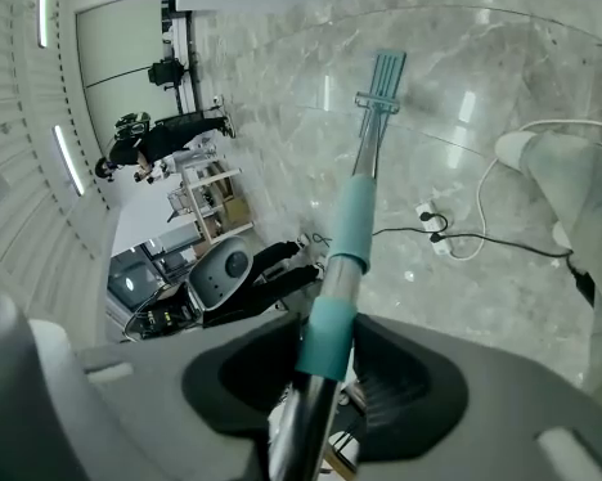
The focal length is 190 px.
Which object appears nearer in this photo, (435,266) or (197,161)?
(435,266)

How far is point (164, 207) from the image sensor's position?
440.8cm

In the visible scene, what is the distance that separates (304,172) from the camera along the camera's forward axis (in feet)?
3.826

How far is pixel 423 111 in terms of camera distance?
0.437 metres

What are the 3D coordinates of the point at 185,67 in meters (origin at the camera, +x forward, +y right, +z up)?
(2.816, -2.484, 3.383)

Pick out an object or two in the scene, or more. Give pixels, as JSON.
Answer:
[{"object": "pole", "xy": [338, 265]}]

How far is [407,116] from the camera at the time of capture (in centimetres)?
48.9

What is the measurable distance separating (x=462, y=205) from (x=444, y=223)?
8.8cm

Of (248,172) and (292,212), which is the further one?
(248,172)

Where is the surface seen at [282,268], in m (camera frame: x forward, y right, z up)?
(2.513, -0.241, -0.356)

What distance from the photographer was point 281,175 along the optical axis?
146.6 cm

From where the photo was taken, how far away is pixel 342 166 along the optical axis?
0.854 meters

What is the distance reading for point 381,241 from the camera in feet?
2.819

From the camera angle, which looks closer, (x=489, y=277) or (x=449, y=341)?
(x=449, y=341)

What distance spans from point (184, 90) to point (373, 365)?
16.602 ft

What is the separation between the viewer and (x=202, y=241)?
6.154 metres

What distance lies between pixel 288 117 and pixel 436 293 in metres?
1.228

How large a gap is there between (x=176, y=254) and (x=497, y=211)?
7.234 meters
